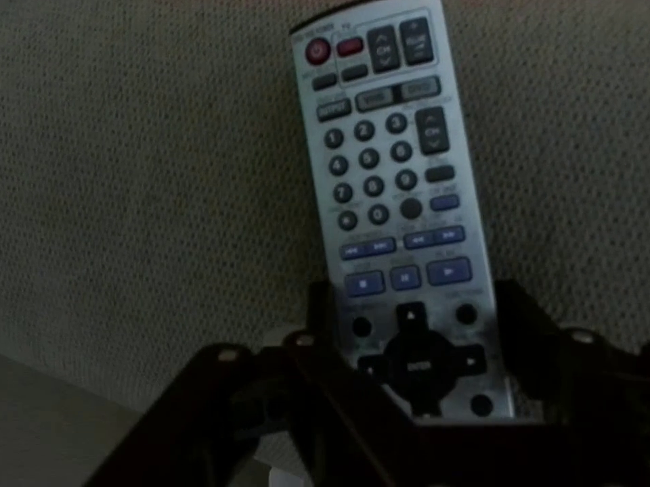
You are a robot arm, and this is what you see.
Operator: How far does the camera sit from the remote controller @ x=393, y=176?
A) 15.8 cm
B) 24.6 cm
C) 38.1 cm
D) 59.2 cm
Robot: A
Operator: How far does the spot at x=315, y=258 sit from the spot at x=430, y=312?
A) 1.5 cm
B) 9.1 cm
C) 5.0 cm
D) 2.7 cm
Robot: C
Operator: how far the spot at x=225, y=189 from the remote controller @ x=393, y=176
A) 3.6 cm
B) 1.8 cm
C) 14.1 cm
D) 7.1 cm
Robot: D
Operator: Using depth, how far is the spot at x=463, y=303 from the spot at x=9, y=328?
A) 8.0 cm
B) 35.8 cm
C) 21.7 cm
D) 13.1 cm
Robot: C
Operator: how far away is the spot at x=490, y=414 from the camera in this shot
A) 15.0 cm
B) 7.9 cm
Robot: A
